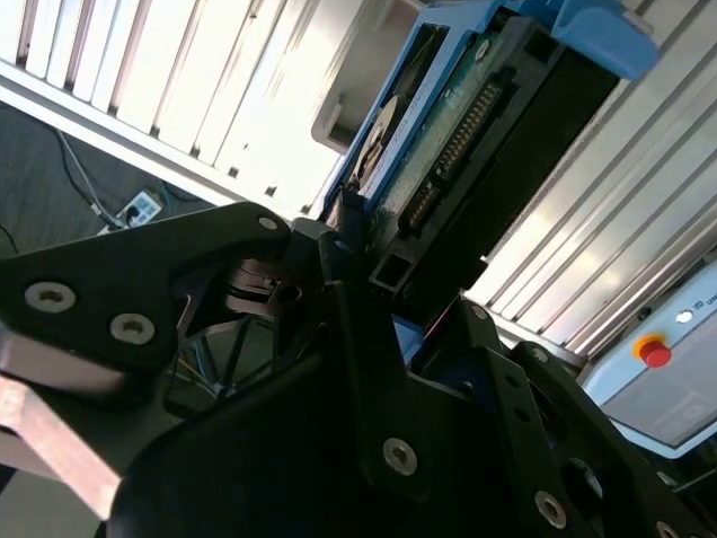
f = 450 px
The point at x=430, y=287 or the point at x=511, y=316, which one's closer?
Answer: The point at x=430, y=287
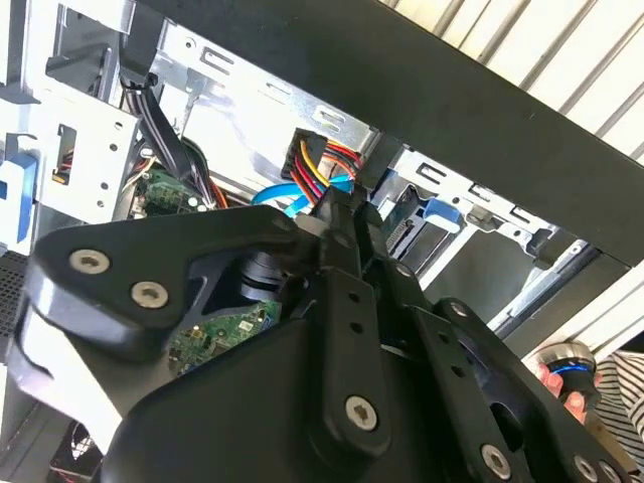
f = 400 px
The point at x=303, y=110 or the point at x=78, y=211, which one's closer?
Answer: The point at x=303, y=110
